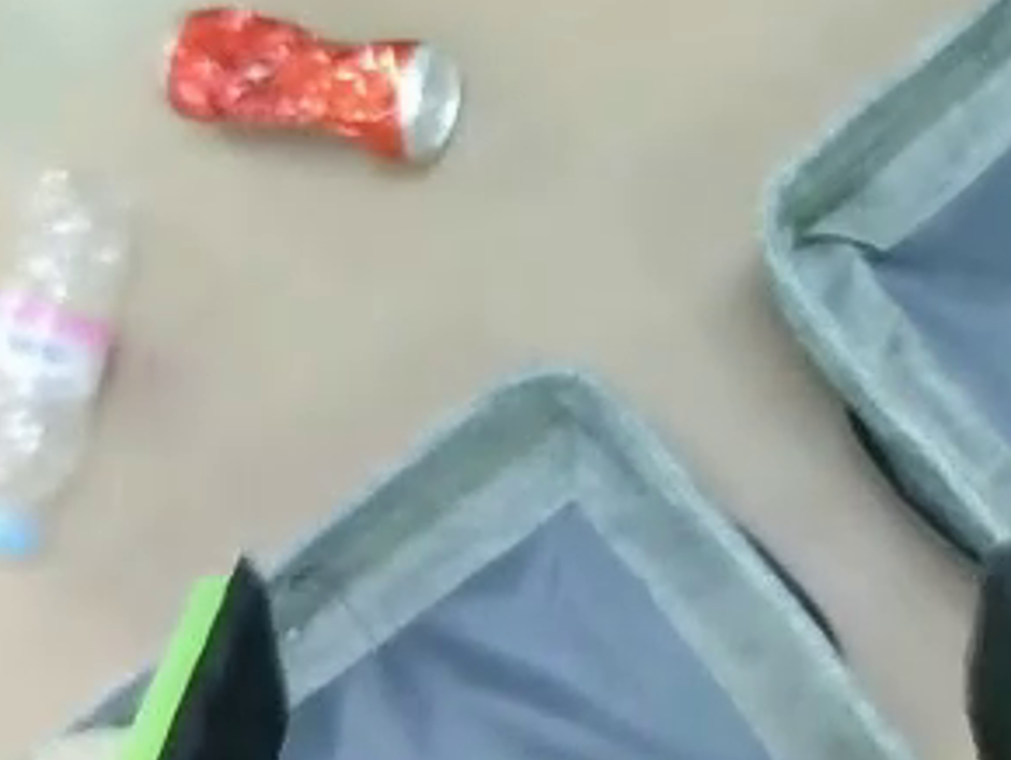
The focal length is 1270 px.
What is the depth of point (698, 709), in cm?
45.0
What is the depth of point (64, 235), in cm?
53.2
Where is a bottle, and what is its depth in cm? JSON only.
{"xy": [40, 346], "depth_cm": 50.7}
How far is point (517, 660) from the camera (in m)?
0.470
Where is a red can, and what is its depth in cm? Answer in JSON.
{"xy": [242, 67], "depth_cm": 53.0}
